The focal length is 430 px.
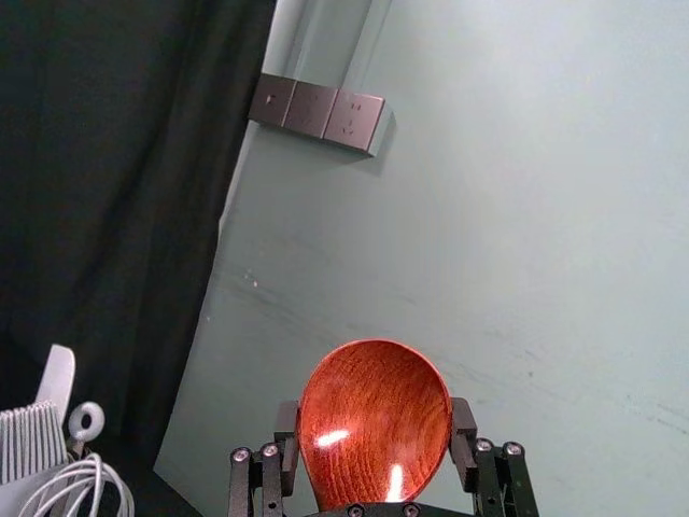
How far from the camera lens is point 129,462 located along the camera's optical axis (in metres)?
0.546

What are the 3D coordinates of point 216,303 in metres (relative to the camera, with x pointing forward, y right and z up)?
(0.880, -0.263, -0.091)

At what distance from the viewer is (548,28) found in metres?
0.602

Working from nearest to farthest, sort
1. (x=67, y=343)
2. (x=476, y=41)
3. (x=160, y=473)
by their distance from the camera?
(x=476, y=41) → (x=67, y=343) → (x=160, y=473)

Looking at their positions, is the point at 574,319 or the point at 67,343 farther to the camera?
the point at 67,343

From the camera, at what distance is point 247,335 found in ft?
2.761

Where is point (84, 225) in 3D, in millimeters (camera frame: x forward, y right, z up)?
(724, -446, 58)

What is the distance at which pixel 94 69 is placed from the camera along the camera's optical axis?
0.653 m

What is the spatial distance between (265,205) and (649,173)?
62.2 cm

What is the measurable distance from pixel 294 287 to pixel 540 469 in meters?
0.489

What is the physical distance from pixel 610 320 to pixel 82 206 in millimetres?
833

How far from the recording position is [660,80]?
1.780 ft

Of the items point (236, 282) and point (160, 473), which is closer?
point (236, 282)

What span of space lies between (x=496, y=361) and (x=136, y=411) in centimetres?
72.5

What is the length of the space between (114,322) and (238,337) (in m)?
0.240

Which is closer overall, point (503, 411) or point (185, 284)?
point (503, 411)

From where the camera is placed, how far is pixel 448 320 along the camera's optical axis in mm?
665

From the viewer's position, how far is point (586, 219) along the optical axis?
1.907 ft

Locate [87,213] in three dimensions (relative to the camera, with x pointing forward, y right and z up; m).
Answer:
(0.720, -0.438, 0.078)

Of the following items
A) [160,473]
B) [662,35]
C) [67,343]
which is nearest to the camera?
[662,35]

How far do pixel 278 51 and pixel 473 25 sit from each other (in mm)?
361

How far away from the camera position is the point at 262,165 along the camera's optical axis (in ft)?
2.752

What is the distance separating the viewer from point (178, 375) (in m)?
0.892
